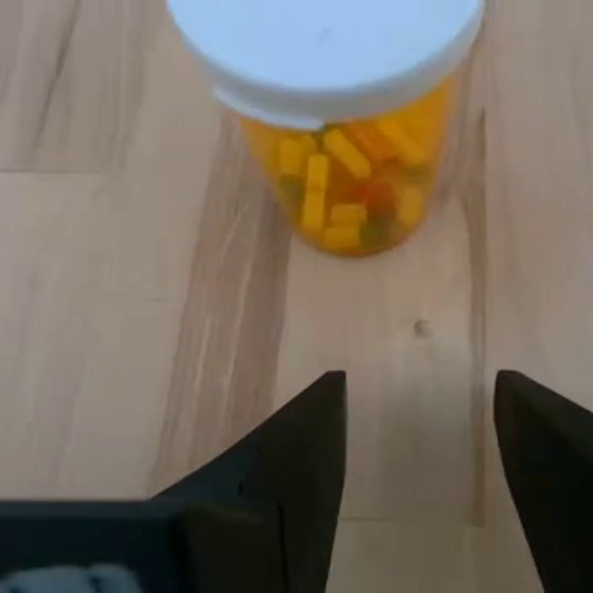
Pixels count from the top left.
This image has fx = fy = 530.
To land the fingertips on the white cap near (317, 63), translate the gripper 1.7 cm left, 6.0 cm up and 1.9 cm back.
